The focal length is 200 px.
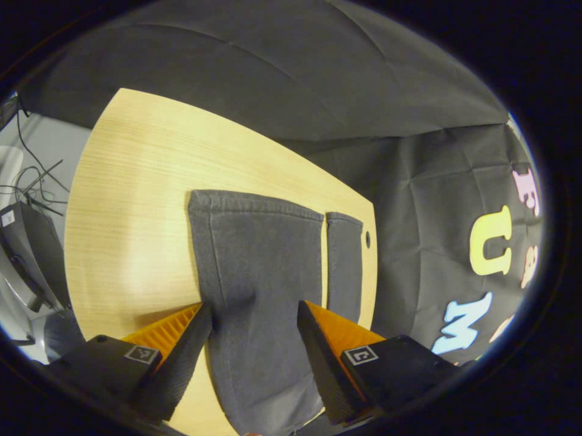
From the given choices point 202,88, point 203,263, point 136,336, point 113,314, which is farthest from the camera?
point 202,88

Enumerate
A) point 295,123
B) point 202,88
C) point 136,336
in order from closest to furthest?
point 136,336
point 202,88
point 295,123

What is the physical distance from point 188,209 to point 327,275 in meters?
0.29

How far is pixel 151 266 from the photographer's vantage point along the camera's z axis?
4.97 inches

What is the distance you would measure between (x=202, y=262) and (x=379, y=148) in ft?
4.26

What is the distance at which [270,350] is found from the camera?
0.19m

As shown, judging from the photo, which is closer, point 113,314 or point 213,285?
point 113,314

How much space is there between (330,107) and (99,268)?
40.62 inches

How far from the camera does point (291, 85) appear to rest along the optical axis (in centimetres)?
62.7

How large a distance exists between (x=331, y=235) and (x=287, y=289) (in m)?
0.18

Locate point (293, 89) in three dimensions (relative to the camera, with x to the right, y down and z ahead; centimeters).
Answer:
(4.2, -61.8, 66.0)

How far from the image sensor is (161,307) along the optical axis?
4.81 inches

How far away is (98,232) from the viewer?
93mm

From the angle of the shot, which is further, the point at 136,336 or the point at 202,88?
the point at 202,88

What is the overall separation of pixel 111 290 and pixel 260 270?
158 millimetres

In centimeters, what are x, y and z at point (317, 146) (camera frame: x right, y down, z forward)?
(19.2, -53.8, 120.8)

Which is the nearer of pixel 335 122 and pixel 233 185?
pixel 233 185

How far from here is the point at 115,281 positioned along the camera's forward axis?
96 mm

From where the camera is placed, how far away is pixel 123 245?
0.11 metres

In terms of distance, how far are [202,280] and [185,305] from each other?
3.3 centimetres

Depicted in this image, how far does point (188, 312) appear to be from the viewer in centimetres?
11.7

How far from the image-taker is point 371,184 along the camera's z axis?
3.694 ft

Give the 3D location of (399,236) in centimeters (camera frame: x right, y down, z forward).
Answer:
(60.0, 10.8, 93.7)
